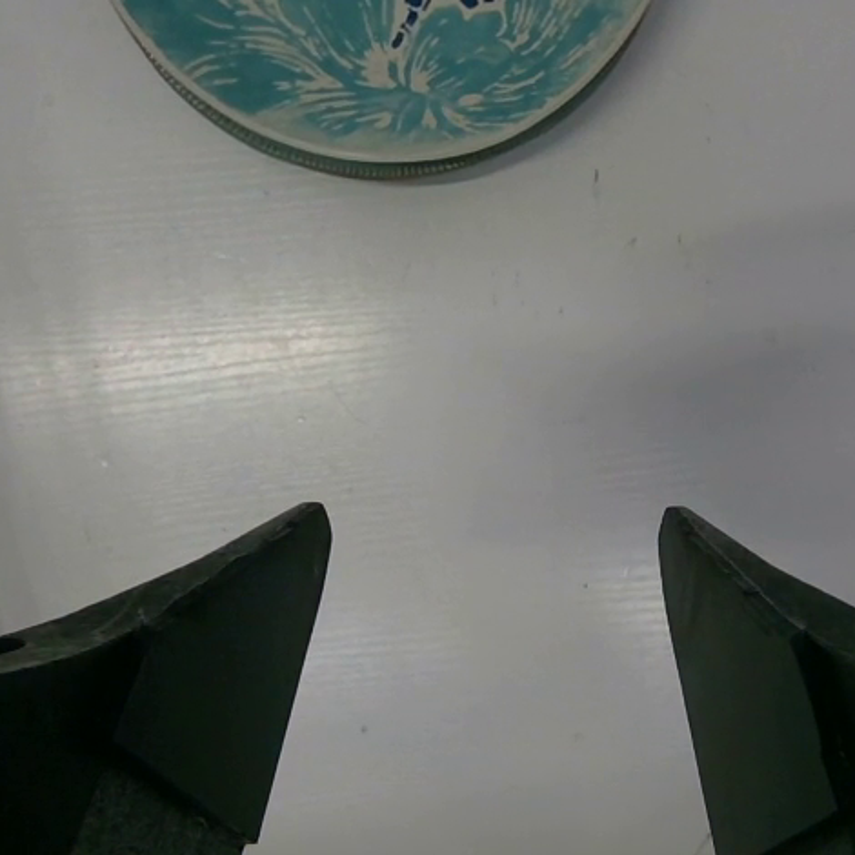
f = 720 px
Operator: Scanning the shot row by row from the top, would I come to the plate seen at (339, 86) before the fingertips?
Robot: yes
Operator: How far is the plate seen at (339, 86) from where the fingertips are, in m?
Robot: 0.191 m
